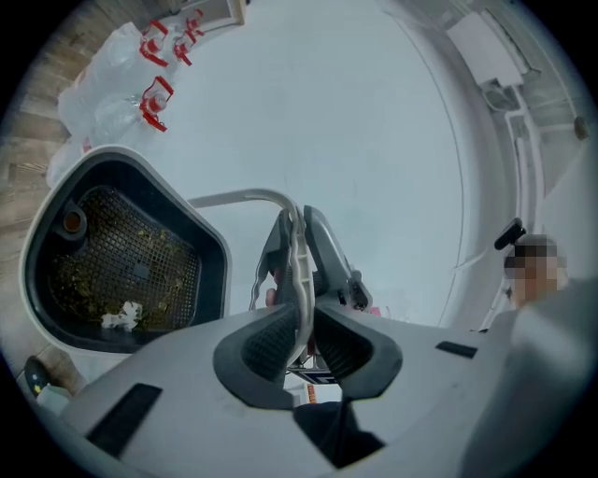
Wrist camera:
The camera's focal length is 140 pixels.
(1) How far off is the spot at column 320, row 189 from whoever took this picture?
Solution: 0.529 meters
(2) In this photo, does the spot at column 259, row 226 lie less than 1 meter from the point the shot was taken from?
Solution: yes
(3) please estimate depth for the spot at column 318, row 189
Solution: 0.528 meters
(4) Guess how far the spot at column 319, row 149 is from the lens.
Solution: 0.506 meters
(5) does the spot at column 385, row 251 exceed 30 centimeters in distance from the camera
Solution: yes
